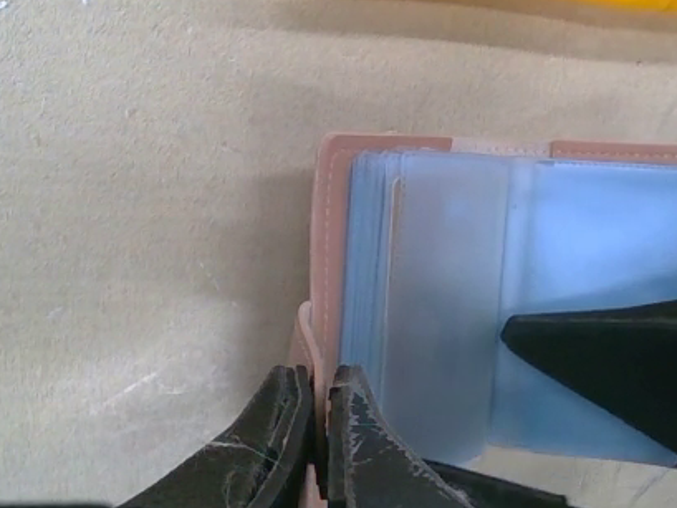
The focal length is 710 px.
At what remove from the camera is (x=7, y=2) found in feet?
0.573

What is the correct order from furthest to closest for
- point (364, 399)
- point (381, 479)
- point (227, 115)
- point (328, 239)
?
point (227, 115), point (328, 239), point (364, 399), point (381, 479)

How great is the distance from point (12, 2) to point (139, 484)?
13.3cm

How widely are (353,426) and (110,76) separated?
0.125m

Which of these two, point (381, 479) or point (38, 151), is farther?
point (38, 151)

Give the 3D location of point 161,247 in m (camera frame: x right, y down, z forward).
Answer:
(-0.049, -0.002, 0.198)

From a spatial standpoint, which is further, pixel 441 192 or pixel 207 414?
pixel 207 414

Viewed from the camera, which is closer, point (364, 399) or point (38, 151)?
point (364, 399)

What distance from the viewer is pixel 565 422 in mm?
211

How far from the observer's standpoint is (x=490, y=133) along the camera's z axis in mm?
232

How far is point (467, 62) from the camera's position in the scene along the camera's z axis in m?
0.224

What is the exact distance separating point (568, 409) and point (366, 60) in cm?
12.0

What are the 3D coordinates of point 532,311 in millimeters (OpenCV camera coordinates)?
(55, 16, 199)

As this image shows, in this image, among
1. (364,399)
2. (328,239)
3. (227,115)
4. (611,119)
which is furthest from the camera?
(611,119)

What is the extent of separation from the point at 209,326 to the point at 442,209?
0.076 m

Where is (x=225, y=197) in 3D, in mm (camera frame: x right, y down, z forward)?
(-32, -16, 202)

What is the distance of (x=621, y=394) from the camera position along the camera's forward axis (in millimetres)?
198

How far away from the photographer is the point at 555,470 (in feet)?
0.871

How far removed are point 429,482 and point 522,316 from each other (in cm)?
12.1

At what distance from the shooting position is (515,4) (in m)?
0.227

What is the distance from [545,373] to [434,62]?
0.100 m

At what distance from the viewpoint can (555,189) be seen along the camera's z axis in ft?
0.627

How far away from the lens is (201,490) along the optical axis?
0.081 meters
